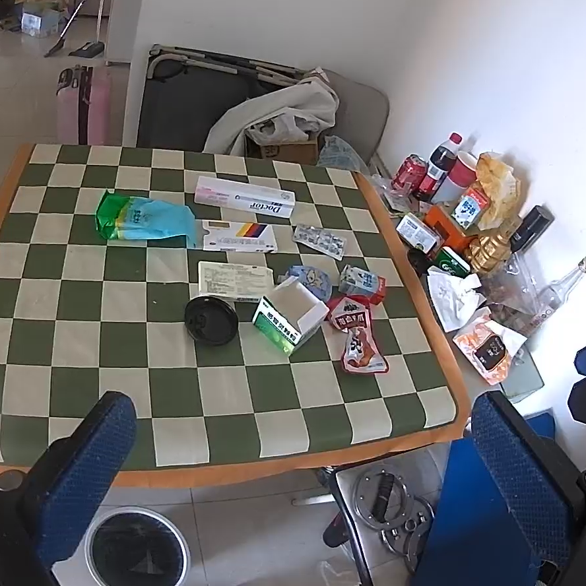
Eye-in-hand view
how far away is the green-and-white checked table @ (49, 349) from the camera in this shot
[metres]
approx. 0.502 metres
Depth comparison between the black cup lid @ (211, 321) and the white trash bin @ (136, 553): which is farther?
the white trash bin
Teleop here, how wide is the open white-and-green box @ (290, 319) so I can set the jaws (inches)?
approx. 3.8 inches
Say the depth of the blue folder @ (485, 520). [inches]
approx. 27.4 inches
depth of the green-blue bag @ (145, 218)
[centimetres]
approx. 69.0 centimetres
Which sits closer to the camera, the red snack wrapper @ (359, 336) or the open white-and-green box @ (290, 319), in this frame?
the open white-and-green box
